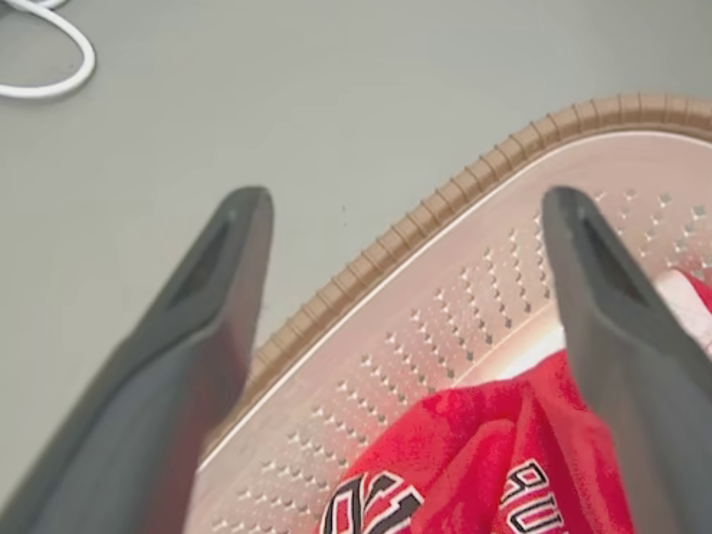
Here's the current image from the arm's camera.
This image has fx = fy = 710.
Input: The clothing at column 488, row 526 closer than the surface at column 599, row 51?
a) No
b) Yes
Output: b
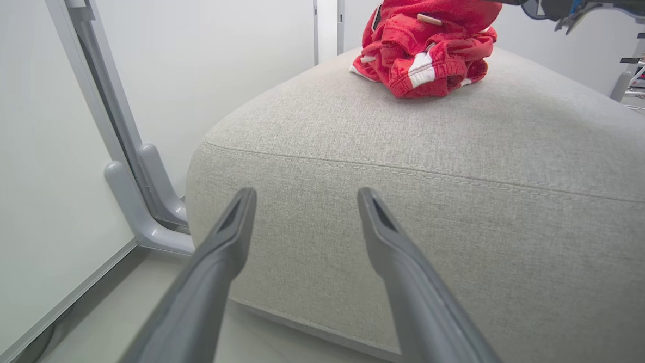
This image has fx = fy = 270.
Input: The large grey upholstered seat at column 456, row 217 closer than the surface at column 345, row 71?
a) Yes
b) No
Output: a
